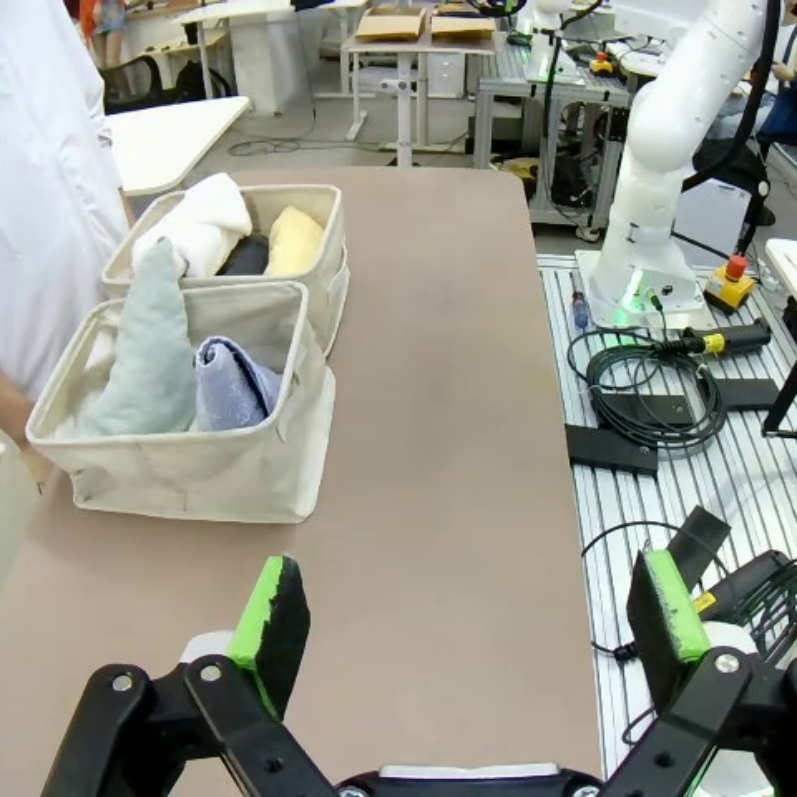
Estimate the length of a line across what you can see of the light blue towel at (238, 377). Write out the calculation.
Physical size ≈ 7.0 cm
Endpoints: (238, 344), (238, 427)
Size in the image = 427 − 344 = 83 px
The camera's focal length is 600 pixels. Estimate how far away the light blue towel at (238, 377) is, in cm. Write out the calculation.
Distance = focal length × physical size ÷ size in the image = 600 × 7.0 ÷ 83 = 50.6 cm
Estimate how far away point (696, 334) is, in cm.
97.2
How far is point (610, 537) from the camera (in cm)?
74.6
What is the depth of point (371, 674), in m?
0.475
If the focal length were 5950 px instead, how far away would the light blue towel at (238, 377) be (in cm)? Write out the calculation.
Distance = focal length × physical size ÷ size in the image = 5950 × 7.0 ÷ 83 = 501.8 cm
